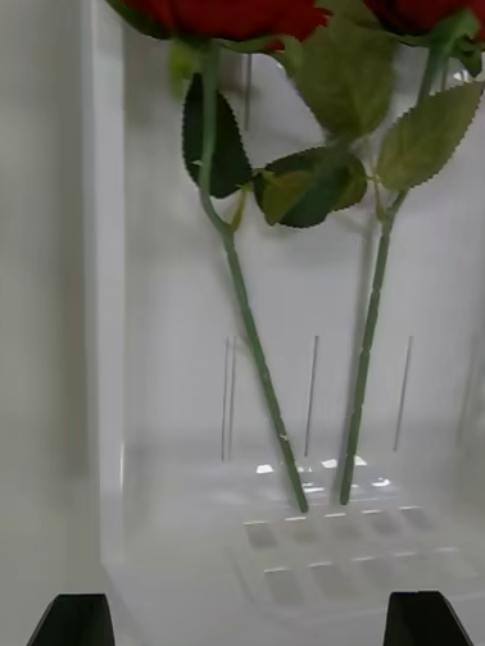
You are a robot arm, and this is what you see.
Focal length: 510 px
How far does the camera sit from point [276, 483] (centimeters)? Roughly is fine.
approx. 29 centimeters

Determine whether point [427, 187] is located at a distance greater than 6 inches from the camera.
yep

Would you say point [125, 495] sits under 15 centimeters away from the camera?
nope

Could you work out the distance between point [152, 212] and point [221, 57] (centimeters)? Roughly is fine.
approx. 8 centimeters

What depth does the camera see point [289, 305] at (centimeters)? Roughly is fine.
approx. 27 centimeters

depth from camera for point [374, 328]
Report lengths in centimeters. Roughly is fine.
approx. 29 centimeters

